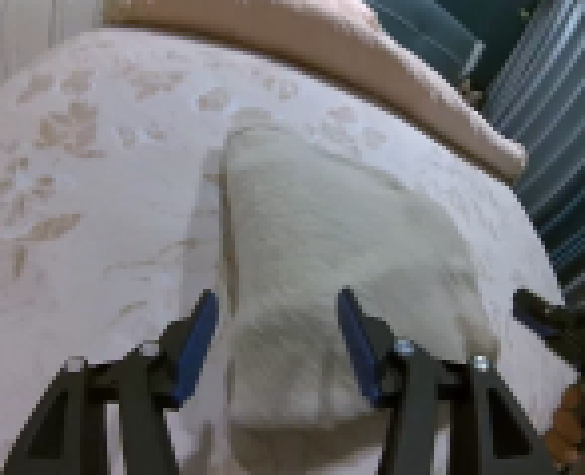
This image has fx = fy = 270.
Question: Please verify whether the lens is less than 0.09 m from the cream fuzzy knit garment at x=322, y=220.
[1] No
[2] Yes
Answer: [1]

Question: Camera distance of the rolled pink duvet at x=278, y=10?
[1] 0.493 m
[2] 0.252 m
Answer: [1]

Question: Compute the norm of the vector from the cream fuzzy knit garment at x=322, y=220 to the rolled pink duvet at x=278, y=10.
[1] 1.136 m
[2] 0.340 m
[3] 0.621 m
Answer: [3]

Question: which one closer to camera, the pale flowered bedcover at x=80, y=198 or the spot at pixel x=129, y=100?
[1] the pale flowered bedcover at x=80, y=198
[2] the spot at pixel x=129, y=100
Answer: [1]

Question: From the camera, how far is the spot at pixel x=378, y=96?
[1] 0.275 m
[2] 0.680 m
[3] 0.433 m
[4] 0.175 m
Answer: [2]

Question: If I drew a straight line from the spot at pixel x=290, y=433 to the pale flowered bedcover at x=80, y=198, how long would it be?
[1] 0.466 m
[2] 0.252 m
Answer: [2]

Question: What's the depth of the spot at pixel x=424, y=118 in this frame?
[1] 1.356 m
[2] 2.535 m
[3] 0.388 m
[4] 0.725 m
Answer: [4]

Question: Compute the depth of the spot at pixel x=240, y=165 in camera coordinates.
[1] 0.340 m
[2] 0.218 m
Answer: [2]

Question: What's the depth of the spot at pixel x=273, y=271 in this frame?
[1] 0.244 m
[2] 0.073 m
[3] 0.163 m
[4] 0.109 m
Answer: [3]

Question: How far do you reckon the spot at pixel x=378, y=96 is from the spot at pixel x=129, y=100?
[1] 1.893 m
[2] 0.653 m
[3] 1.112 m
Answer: [2]

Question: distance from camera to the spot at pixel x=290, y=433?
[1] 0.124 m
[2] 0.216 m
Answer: [1]

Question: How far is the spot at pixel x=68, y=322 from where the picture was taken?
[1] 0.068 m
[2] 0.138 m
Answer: [2]

